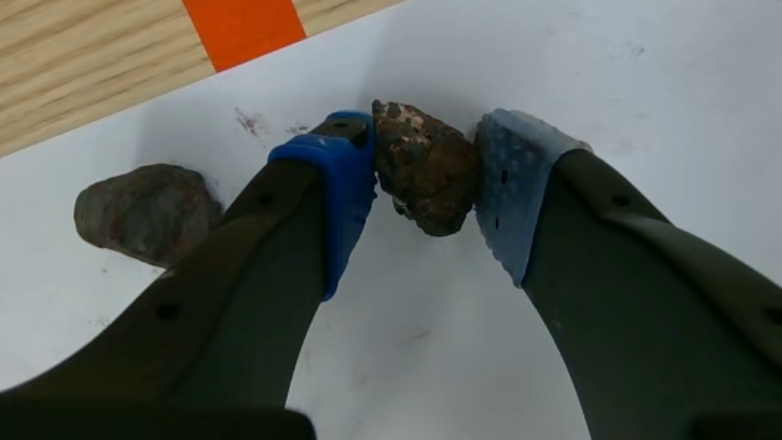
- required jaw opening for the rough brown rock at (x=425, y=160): 2.2 cm
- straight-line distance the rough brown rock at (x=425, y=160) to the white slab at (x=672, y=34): 5.4 cm
